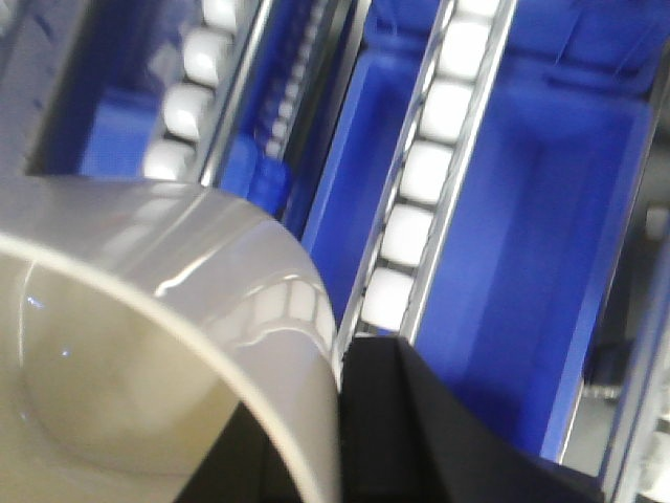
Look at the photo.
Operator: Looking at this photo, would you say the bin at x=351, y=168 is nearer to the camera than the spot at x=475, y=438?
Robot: no
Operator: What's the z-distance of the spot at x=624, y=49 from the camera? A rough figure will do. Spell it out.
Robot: fifty-four centimetres
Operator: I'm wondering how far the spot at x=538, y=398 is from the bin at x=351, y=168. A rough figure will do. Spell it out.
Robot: thirty-eight centimetres
